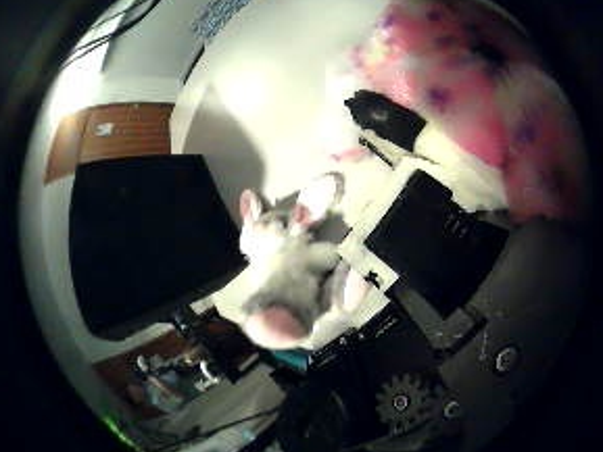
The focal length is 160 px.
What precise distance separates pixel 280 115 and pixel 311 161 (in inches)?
3.10

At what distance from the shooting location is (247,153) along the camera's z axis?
0.722ft

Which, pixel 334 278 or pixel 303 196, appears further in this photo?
pixel 303 196

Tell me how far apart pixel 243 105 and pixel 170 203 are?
0.20 m

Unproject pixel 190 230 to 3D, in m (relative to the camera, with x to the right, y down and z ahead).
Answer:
(-0.172, 0.008, 0.216)

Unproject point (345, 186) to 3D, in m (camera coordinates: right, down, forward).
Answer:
(0.044, -0.040, 0.153)

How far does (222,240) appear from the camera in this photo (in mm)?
246

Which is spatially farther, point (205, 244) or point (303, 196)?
point (205, 244)

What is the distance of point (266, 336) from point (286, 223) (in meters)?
0.11

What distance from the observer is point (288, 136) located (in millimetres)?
174

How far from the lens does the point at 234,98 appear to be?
21.0cm

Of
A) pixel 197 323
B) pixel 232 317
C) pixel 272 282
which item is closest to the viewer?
pixel 272 282

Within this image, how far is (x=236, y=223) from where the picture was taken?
0.903 feet

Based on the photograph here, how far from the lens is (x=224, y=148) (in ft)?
0.83

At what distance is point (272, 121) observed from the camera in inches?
7.13

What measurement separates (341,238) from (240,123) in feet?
0.76

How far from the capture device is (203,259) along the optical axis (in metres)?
0.21

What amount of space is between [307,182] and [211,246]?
0.18m

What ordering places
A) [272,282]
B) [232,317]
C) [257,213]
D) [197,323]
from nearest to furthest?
[272,282], [257,213], [232,317], [197,323]

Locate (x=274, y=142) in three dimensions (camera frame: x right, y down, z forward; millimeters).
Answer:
(-36, -108, 187)

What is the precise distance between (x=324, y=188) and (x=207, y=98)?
364 mm

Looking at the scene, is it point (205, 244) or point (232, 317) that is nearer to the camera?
point (205, 244)

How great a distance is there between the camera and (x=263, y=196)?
220 mm
